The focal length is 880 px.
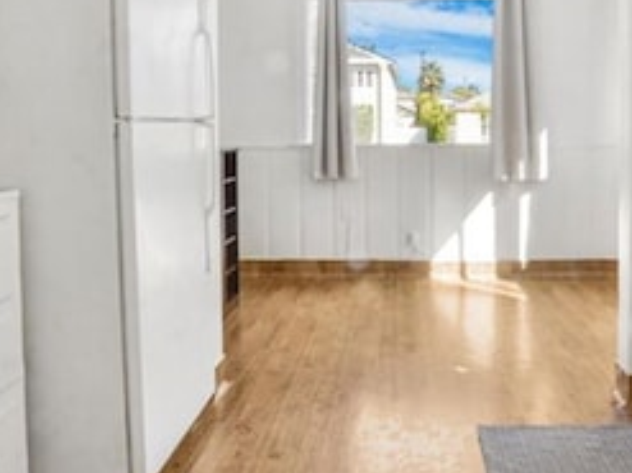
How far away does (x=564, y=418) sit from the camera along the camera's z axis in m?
3.23

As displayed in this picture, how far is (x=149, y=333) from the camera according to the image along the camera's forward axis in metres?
2.63

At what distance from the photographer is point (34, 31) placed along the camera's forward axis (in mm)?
2491

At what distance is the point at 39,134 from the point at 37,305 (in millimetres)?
480

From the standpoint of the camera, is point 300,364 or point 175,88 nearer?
point 175,88

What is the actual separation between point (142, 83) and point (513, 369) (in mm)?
2175

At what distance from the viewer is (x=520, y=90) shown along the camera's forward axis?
6.01m

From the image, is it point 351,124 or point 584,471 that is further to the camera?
point 351,124

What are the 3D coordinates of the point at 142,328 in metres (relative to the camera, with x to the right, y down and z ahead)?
(-0.48, 0.26, 2.57)

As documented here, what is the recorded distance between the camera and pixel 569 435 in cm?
302

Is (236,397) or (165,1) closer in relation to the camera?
(165,1)

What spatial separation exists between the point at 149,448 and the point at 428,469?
2.78 feet

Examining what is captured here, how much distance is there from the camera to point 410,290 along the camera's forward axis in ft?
19.2

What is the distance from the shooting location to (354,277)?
250 inches

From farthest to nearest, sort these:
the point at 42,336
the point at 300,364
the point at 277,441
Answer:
the point at 300,364 → the point at 277,441 → the point at 42,336

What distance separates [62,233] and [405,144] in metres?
4.12

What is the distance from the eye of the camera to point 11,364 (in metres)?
2.48

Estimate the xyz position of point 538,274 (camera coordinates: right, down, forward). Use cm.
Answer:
(162, 28, 628)

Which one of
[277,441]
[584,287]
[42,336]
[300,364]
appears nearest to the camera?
[42,336]

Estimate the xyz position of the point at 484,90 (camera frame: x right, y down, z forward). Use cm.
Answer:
(126, -108, 638)

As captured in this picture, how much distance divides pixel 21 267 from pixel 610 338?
118 inches

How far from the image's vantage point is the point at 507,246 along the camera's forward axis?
249 inches

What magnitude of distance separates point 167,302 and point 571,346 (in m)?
2.29
